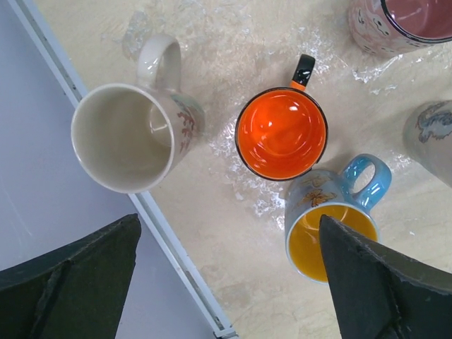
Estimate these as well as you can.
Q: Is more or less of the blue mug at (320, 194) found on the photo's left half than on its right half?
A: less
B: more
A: A
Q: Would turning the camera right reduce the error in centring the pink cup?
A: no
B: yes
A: B
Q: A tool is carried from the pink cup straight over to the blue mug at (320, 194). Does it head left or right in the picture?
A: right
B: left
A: B
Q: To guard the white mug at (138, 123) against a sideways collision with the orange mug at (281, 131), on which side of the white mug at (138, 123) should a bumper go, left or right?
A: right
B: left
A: A
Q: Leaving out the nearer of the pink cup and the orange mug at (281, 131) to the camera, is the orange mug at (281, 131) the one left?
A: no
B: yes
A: B
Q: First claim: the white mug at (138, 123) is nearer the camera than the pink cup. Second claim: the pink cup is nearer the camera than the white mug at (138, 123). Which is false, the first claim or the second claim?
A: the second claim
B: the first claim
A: B
